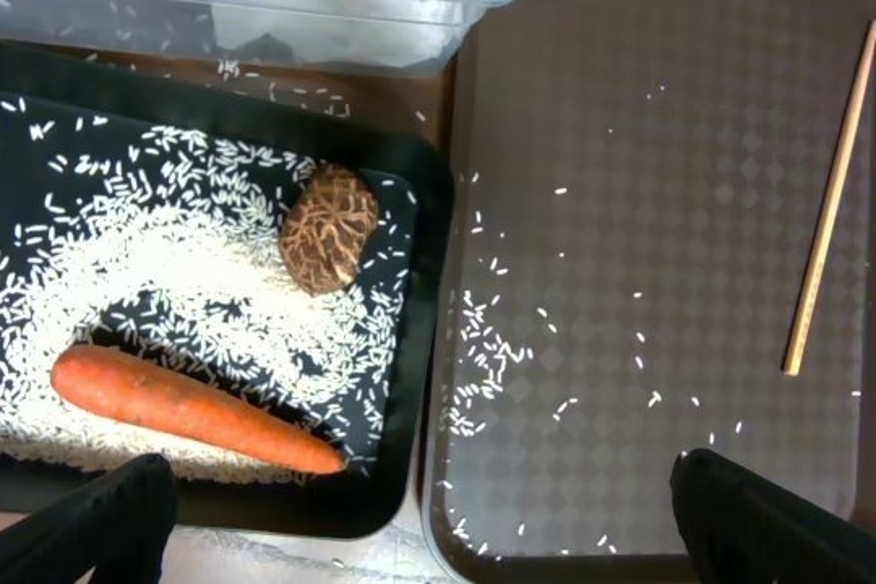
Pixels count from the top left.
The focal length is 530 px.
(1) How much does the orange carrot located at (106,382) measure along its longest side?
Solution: 0.135 m
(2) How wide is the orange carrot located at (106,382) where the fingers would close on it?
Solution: 0.024 m
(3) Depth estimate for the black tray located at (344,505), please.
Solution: 0.264 m
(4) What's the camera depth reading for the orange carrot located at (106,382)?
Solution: 0.227 m
